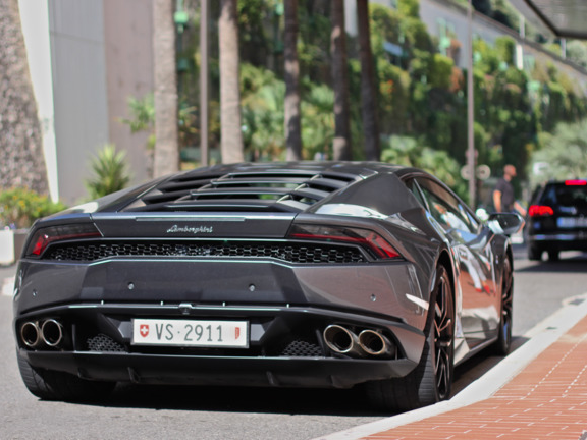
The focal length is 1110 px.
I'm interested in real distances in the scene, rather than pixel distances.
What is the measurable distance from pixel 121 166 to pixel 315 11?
2874 centimetres

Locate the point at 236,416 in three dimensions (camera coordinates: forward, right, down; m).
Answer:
(5.72, -0.29, 1.01)

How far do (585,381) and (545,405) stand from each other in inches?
33.3

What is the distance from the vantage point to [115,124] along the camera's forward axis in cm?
3812

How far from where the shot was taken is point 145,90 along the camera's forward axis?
4068 centimetres

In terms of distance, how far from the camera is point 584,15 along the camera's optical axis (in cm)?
2984

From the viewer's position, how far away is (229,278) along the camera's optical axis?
5.27 metres

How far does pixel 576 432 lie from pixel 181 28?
39.6 metres

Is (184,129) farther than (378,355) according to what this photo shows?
Yes

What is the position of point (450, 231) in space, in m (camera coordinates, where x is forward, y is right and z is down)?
(6.72, 0.95, 0.07)

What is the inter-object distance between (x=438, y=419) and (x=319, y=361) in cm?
64

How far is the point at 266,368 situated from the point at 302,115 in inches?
1607

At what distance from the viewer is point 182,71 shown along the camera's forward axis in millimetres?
42770

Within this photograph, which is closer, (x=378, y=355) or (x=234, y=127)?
(x=378, y=355)

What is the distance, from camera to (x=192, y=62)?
140 feet

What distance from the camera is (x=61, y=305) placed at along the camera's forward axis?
5.49 m

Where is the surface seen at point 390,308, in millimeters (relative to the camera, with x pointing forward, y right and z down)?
(5275, 461, 417)

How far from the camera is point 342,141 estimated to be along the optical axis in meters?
27.8

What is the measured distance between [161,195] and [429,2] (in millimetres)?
71116

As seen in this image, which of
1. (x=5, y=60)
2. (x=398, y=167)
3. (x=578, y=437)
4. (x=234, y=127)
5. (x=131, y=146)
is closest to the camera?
(x=578, y=437)

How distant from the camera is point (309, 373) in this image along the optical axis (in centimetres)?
533

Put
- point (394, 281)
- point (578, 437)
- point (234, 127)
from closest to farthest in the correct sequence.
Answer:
1. point (578, 437)
2. point (394, 281)
3. point (234, 127)

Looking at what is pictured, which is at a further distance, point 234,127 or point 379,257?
point 234,127
